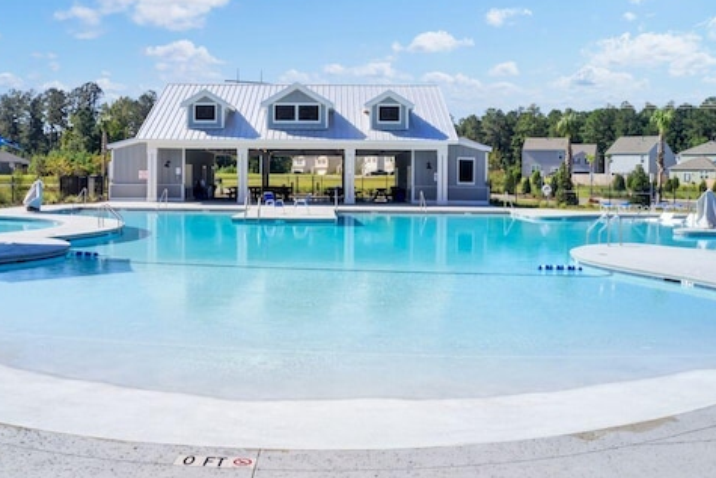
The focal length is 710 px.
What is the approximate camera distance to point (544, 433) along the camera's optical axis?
473cm

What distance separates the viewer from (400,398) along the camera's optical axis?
629cm

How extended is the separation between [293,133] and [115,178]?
313 inches

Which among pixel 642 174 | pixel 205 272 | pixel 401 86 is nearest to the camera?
pixel 205 272

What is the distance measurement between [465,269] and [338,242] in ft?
15.8

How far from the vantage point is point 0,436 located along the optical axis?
4.22 m

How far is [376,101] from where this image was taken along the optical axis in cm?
3071

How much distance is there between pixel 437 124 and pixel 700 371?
25.6m

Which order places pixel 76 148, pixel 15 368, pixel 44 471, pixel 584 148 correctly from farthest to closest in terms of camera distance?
pixel 584 148 → pixel 76 148 → pixel 15 368 → pixel 44 471

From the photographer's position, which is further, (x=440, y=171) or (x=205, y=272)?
(x=440, y=171)

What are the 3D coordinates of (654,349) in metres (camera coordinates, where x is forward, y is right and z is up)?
(8.35, 3.38, -1.25)

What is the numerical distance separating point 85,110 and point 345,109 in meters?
49.8

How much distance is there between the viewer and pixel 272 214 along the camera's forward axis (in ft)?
77.6

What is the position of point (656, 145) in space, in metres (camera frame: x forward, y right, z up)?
(69.29, 28.55, 9.02)

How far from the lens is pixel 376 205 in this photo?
96.1ft

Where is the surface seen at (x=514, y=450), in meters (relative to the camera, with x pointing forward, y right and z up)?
(4.24, 0.91, -1.22)

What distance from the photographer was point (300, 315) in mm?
9603

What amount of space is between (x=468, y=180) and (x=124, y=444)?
2792 centimetres

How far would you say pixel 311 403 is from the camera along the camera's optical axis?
5.52m

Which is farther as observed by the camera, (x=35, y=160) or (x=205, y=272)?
(x=35, y=160)

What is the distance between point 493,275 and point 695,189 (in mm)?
42799

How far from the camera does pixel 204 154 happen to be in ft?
114

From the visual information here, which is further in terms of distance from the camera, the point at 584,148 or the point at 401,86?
the point at 584,148
